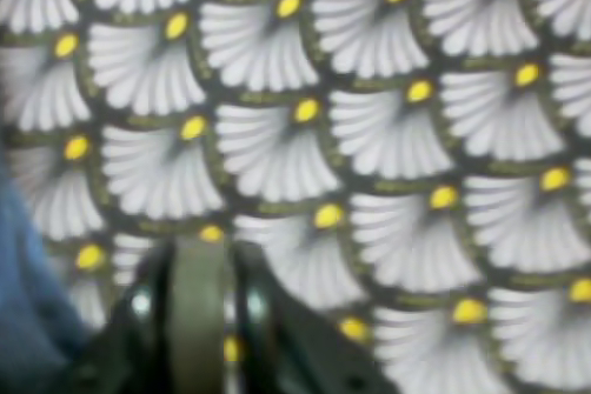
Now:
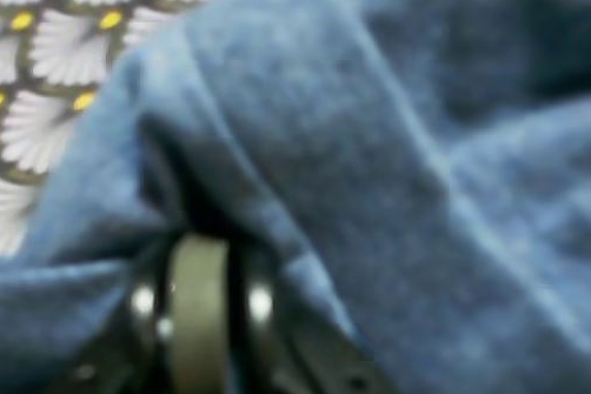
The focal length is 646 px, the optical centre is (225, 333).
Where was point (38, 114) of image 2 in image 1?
out of view
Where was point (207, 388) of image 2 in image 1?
moved
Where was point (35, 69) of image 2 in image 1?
out of view
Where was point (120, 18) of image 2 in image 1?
out of view
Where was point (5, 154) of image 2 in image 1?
out of view
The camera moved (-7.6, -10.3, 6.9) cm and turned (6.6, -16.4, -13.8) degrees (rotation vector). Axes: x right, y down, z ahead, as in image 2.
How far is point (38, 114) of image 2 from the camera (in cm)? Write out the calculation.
Match in image 1: out of view, so can't triangulate
Depth by eye ≈ 17.4 cm
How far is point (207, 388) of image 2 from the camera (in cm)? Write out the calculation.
Match in image 1: it moved, so can't triangulate
Depth by eye ≈ 9.5 cm
